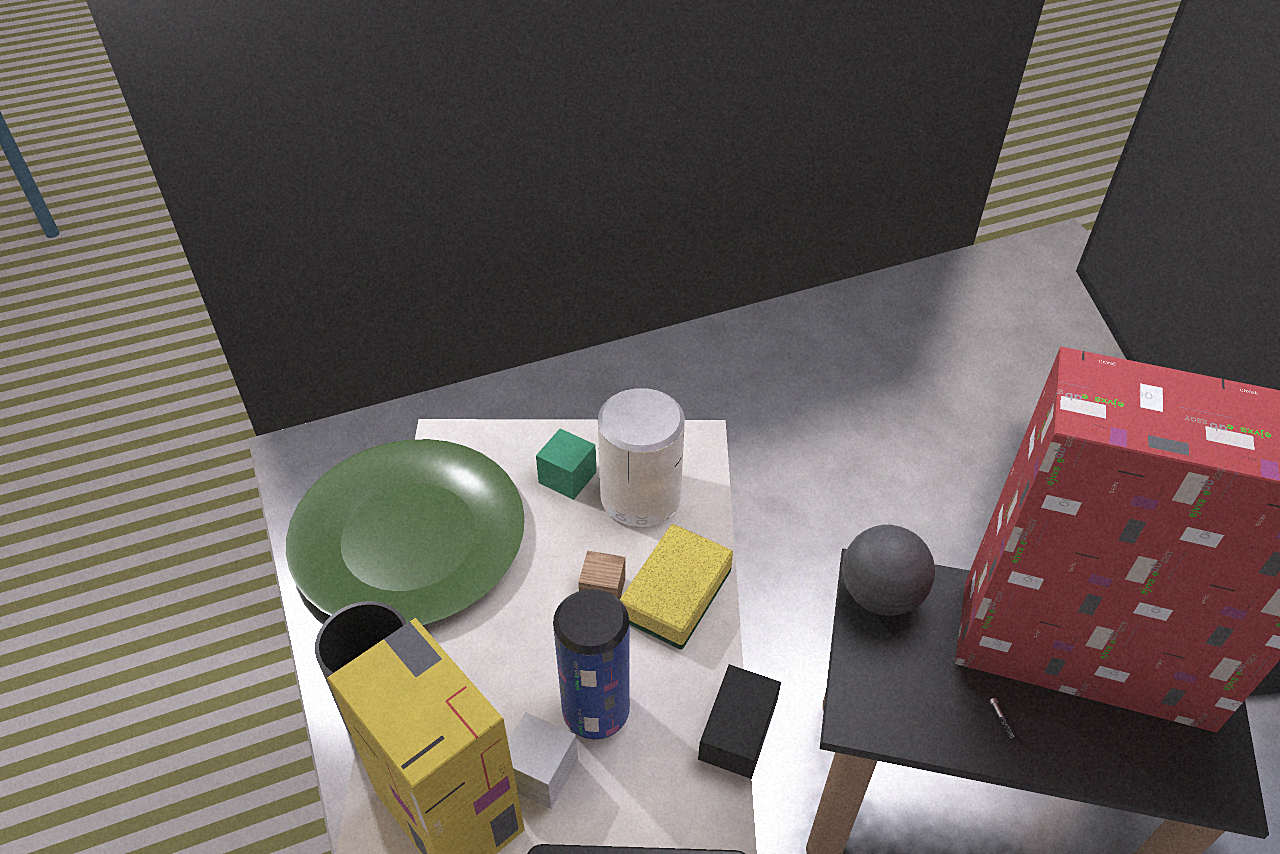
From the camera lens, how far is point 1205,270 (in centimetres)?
83.1

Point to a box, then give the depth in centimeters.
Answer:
[430, 745], 63.7 centimeters

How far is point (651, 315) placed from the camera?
4.457 ft

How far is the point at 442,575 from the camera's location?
0.922m

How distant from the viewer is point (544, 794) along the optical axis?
774 millimetres

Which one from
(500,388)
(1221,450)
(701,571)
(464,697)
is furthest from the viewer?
(500,388)

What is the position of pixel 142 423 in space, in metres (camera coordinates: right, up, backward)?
(-0.905, 0.006, -1.945)

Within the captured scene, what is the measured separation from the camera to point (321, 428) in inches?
41.08

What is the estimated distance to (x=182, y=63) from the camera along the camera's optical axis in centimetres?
92.6

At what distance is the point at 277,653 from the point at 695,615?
0.980 meters

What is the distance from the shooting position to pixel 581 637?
732mm

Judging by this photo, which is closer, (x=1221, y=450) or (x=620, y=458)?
(x=1221, y=450)

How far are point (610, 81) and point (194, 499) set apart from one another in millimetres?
1138

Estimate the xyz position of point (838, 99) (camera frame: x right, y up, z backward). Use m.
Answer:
(0.228, 0.376, -1.227)

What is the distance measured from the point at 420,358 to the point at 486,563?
1.363 feet

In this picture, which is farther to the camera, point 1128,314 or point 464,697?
point 1128,314

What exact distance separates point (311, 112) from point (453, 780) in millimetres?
648

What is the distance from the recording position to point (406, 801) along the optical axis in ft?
2.210
